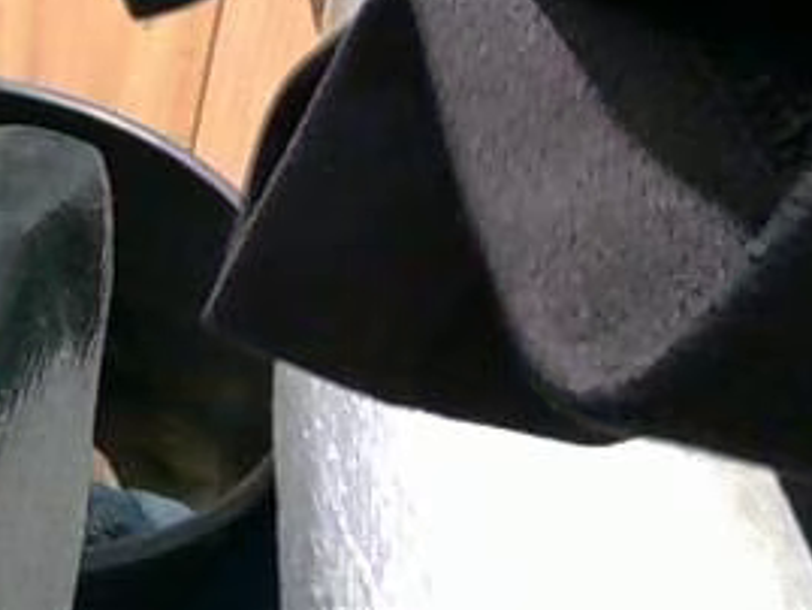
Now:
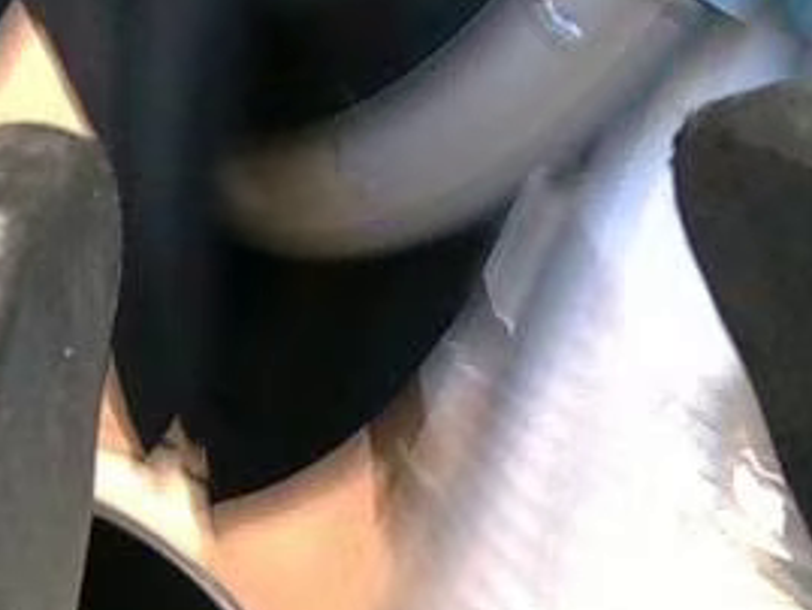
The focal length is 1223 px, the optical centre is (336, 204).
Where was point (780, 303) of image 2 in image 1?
on the gripper
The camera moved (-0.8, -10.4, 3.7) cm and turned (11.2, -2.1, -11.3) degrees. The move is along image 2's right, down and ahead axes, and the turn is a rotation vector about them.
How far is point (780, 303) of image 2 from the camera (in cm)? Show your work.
In image 1: it moves with the camera, so can't triangulate
Depth by eye ≈ 8.5 cm
